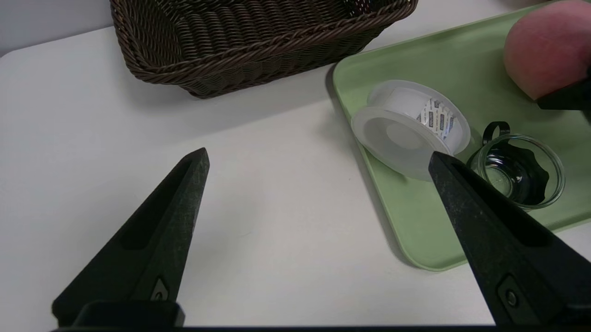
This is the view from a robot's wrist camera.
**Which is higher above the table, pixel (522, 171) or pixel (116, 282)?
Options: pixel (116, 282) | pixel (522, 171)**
pixel (116, 282)

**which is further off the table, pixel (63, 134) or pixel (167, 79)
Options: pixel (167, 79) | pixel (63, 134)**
pixel (167, 79)

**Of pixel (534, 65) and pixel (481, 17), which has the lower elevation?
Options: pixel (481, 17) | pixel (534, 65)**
pixel (481, 17)

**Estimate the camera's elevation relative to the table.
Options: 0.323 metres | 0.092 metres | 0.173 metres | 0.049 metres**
0.323 metres

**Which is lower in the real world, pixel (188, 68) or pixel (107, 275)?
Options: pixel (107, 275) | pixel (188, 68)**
pixel (188, 68)

